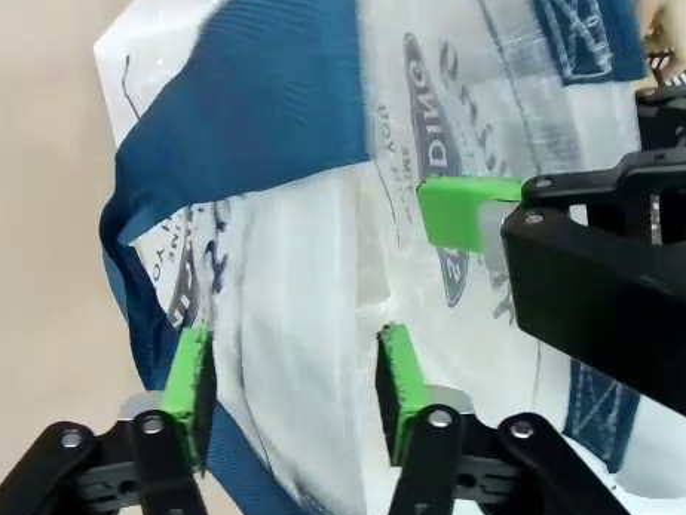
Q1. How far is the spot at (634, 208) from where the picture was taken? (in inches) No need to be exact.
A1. The spot at (634, 208) lies at roughly 5 in from the camera.

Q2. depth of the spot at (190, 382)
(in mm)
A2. In camera coordinates, the spot at (190, 382) has a depth of 121 mm.

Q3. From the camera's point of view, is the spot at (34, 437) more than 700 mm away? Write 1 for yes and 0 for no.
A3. 0

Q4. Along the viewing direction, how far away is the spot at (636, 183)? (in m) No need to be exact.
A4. The estimated depth of the spot at (636, 183) from the camera is 0.11 m.

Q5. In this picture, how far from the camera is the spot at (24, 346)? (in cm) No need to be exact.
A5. The estimated depth of the spot at (24, 346) from the camera is 33 cm.

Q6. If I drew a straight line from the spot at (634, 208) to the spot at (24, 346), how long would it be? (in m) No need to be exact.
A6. As the crow flies, the spot at (634, 208) to the spot at (24, 346) is 0.37 m.

